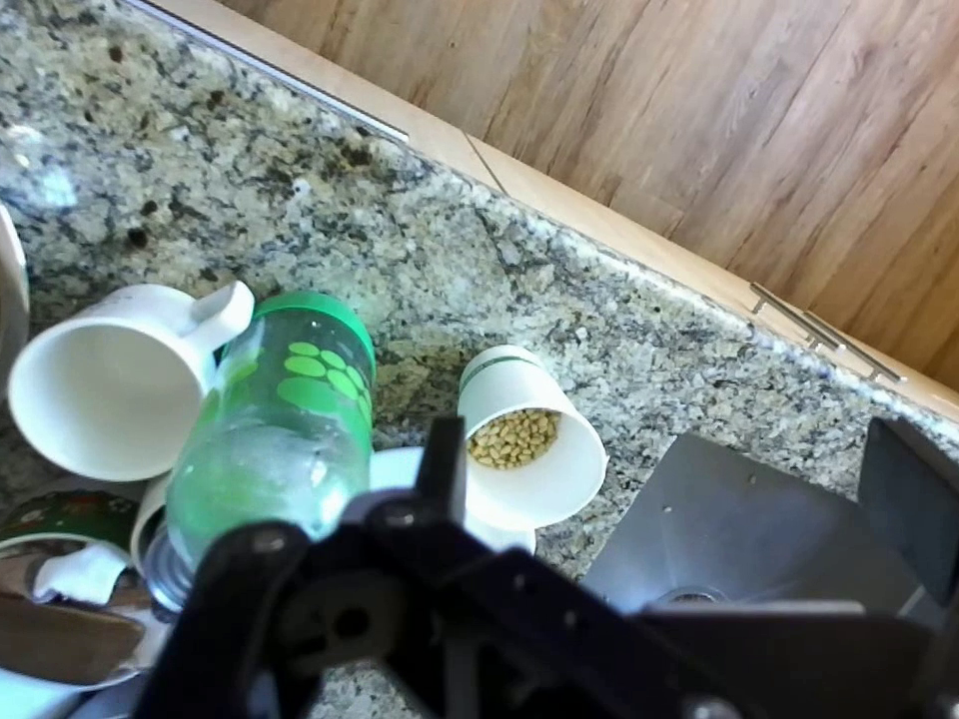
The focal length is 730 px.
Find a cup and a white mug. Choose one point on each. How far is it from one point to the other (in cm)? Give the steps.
Cup: at (524, 497), depth ≈ 46.5 cm
White mug: at (112, 375), depth ≈ 43.9 cm
Gap in the image plane ≈ 25.9 cm
Depth gap = 46.5 - 43.9 = 2.6 cm
Distance = √(gap in the image plane² + depth gap²) = √(25.9² + 2.6²) = 26.0 cm
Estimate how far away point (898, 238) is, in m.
1.556
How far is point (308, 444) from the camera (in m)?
0.300
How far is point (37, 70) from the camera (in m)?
0.393
